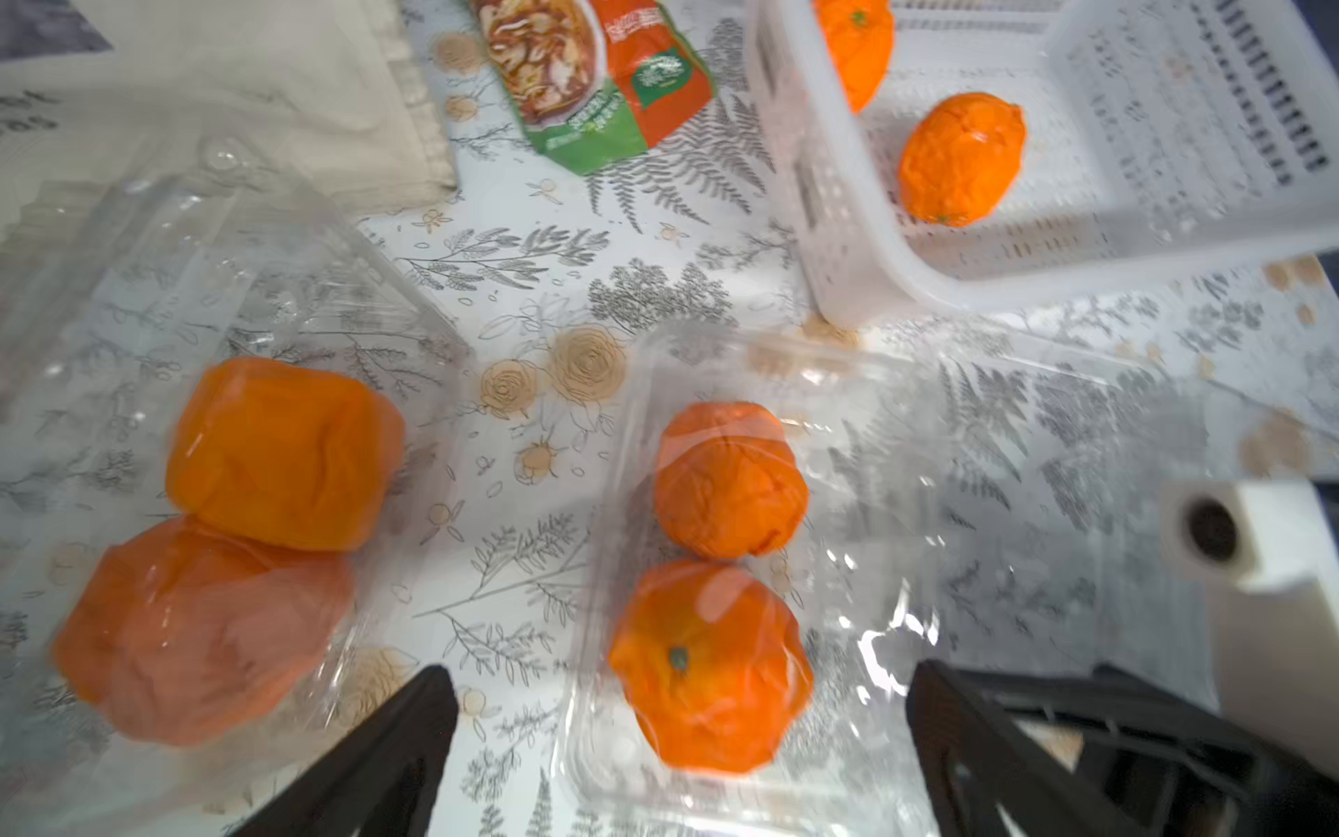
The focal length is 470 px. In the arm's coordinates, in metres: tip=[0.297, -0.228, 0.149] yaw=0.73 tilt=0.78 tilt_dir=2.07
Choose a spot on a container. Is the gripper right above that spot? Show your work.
Container: pixel (192, 266)
Spot straight below the gripper: (626, 630)
Error right in the picture ~ -0.204 m
Error up in the picture ~ 0.149 m
Picture right, in the arm's axes = (cos(yaw), sin(yaw)) = (cos(0.73), sin(0.73)) = (0.745, 0.667)
Picture up, in the arm's axes = (-sin(yaw), cos(yaw)) = (-0.667, 0.745)
Move = error right * picture right + error up * picture up = -0.204 * (0.745, 0.667) + 0.149 * (-0.667, 0.745) = (-0.251, -0.025) m
Target = tip + move = (0.297, -0.228) + (-0.251, -0.025) = (0.046, -0.253) m
Length of the move = sqrt((-0.251)**2 + (-0.025)**2) = 0.252 m
Lined up (within 0.02 m)? 0.252 >= 0.02, so no
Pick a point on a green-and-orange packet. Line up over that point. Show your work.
Green-and-orange packet: pixel (607, 79)
Spot straight below the gripper: (626, 630)
Error right in the picture ~ -0.014 m
Error up in the picture ~ 0.287 m
Picture right, in the arm's axes = (cos(yaw), sin(yaw)) = (cos(0.73), sin(0.73)) = (0.745, 0.667)
Picture up, in the arm's axes = (-sin(yaw), cos(yaw)) = (-0.667, 0.745)
Move = error right * picture right + error up * picture up = -0.014 * (0.745, 0.667) + 0.287 * (-0.667, 0.745) = (-0.202, 0.204) m
Target = tip + move = (0.297, -0.228) + (-0.202, 0.204) = (0.095, -0.024) m
Length of the move = sqrt((-0.202)**2 + 0.204**2) = 0.287 m
Lined up before the move (within 0.02 m)? 0.287 >= 0.02, so no
